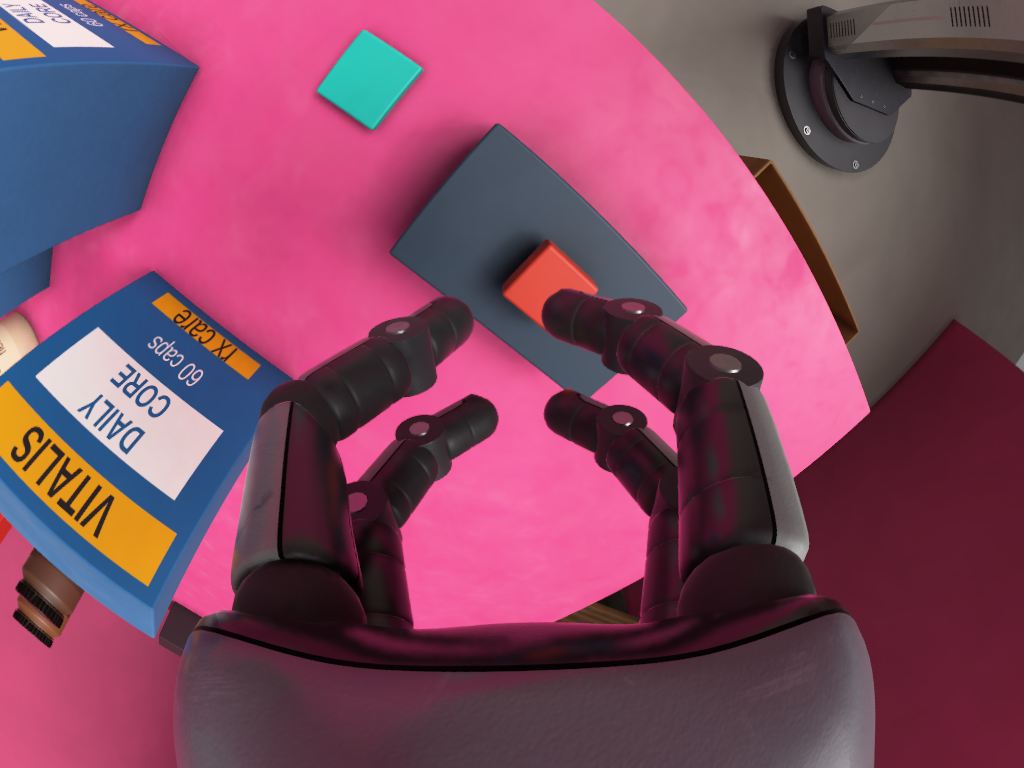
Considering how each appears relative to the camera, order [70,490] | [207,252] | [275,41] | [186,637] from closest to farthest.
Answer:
[70,490], [275,41], [207,252], [186,637]

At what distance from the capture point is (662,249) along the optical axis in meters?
0.261

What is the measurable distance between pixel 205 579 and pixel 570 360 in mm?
737

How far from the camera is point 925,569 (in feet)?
2.629

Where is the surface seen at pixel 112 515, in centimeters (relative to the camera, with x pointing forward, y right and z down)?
(14.1, -21.5, 7.1)

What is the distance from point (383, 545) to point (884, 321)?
69.90 inches

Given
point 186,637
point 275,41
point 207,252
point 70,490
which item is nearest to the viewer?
point 70,490

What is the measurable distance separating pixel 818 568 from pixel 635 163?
167.1cm

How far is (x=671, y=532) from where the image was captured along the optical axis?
0.088 m

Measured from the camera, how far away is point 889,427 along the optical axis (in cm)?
120.1

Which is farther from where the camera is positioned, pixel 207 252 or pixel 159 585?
pixel 207 252

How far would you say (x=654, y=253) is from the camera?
0.863 feet

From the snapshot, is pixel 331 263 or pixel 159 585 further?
pixel 331 263

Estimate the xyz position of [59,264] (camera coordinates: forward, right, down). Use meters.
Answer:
(0.235, -0.478, -0.126)

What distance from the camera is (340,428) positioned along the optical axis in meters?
0.085

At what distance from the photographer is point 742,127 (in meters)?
0.822

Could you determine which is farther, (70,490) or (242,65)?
(242,65)

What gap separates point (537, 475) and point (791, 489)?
0.331m

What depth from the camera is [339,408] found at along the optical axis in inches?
3.29

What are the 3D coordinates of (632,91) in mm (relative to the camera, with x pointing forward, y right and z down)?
(205, 74, -180)

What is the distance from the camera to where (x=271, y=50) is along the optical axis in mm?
178

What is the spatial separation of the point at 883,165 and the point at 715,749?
5.197 ft

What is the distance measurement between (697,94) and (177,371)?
3.757 feet
